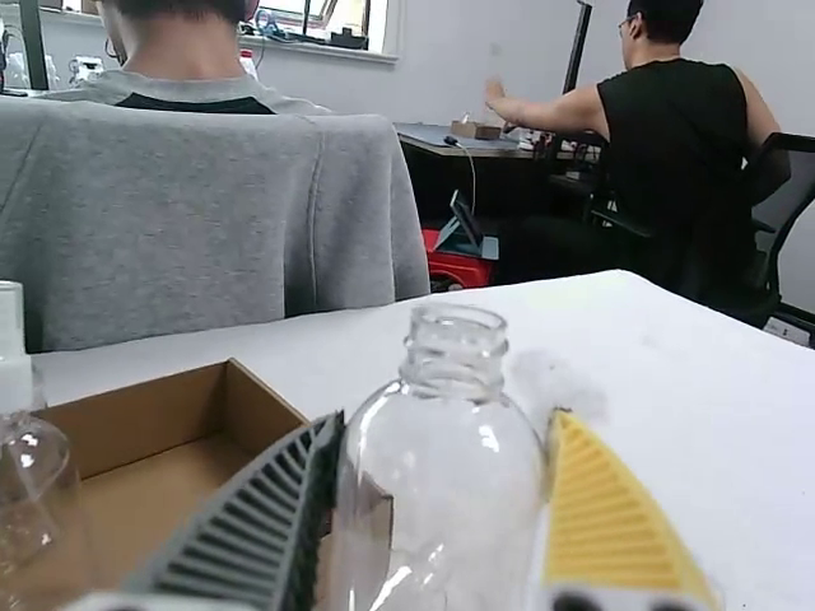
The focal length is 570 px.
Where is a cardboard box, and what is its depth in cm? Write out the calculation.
Position in the image: (476, 130)
Edge pixels: (451, 126), (501, 134)
Size in the image = √((501 − 451)² + (134 − 126)²) = 51 px
Real size ≈ 22.1 cm
Depth = focal length × real size / size in the image = 570 × 22.1 / 51 = 247.0 cm
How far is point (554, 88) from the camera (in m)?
2.899
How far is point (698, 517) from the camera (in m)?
0.338
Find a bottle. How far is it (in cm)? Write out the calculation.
Position in the image: (439, 444)
Edge pixels: (340, 455), (544, 465)
Size in the image = √((544 − 340)² + (465 − 455)²) = 204 px
Real size ≈ 4.0 cm
Depth = focal length × real size / size in the image = 570 × 4.0 / 204 = 11.2 cm
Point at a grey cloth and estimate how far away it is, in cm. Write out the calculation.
Position in the image: (150, 223)
Edge pixels: (214, 115), (214, 327)
Size in the image = 327 − 115 = 212 px
Real size ≈ 17.2 cm
Depth = focal length × real size / size in the image = 570 × 17.2 / 212 = 46.2 cm
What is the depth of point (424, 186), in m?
2.178
